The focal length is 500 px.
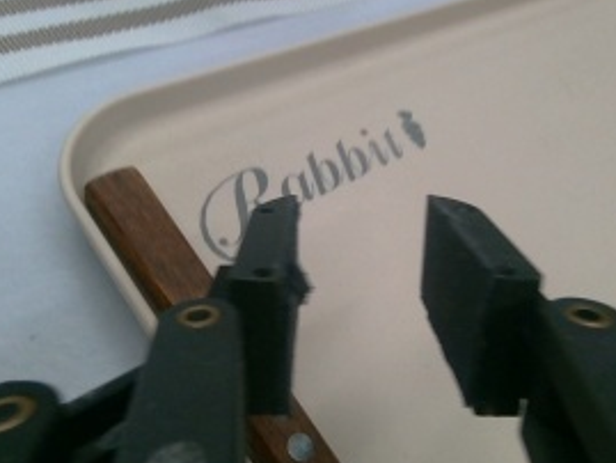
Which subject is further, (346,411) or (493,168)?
(493,168)

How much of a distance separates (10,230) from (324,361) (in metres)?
0.092

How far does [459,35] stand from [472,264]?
0.199m

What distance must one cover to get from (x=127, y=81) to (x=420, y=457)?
155 millimetres

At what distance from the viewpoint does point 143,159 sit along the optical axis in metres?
0.156

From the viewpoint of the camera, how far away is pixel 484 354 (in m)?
0.078

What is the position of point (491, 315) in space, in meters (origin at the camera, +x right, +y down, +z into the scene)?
(0.028, 0.013, 0.076)

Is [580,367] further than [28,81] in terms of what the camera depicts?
No

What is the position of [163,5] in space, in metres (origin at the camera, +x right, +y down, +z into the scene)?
(-0.061, -0.096, 0.211)

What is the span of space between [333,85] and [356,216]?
6.4cm

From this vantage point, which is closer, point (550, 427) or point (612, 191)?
point (550, 427)

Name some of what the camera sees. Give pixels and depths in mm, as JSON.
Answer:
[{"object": "wooden handle", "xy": [156, 257], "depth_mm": 125}]

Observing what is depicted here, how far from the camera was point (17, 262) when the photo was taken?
0.430 feet

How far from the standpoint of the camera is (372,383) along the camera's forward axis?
13.2 cm

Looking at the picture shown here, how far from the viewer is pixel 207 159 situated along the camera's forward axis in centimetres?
16.2

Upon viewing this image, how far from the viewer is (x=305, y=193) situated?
0.535 ft

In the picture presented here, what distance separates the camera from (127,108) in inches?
6.09

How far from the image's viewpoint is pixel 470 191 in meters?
0.183
